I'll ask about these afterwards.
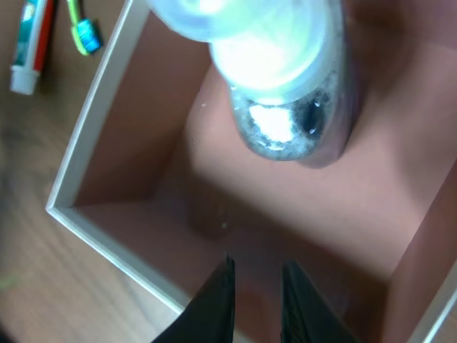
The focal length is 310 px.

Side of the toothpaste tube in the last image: left.
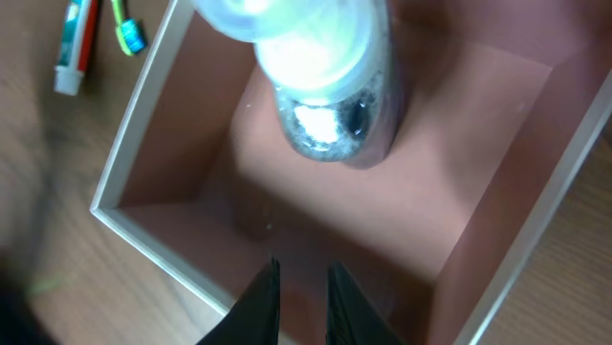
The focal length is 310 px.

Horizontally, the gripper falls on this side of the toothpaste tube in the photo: right
